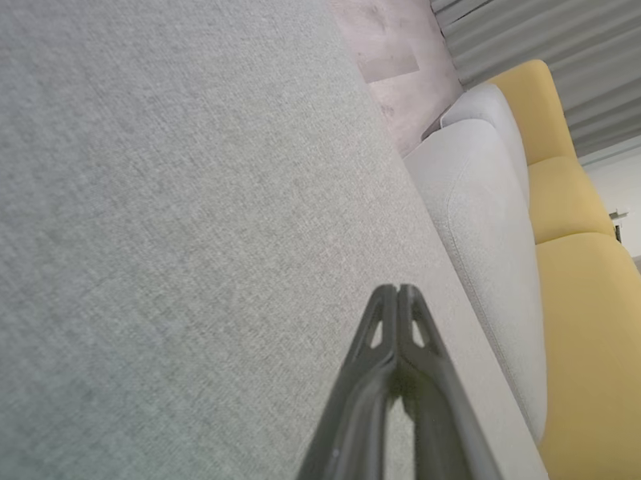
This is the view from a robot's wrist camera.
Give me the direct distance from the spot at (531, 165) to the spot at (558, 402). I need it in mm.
2062 mm or so.
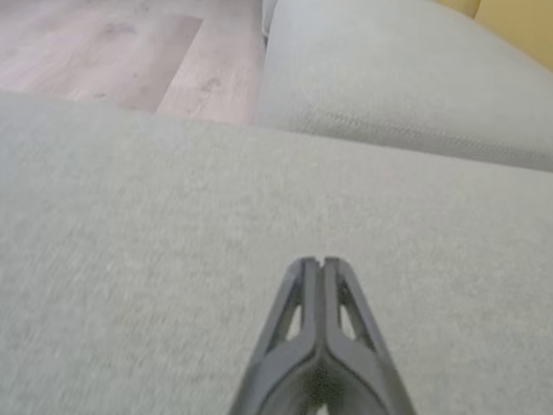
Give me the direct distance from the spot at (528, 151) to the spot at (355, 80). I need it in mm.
229 mm or so.
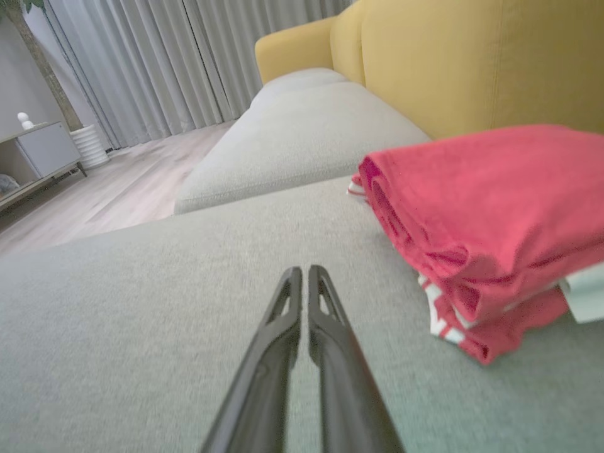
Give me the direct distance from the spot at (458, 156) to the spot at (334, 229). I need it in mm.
117 mm or so.
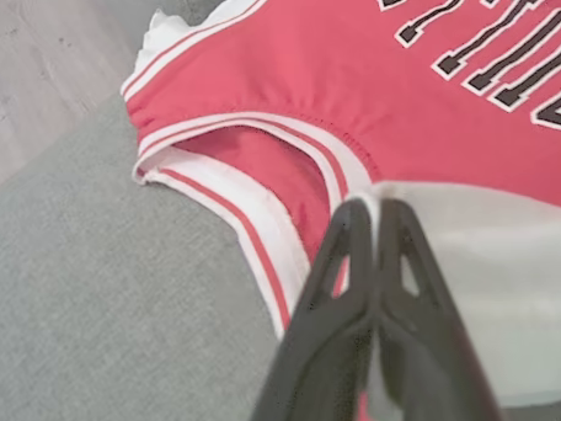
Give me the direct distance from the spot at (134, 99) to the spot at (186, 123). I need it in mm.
60 mm or so.
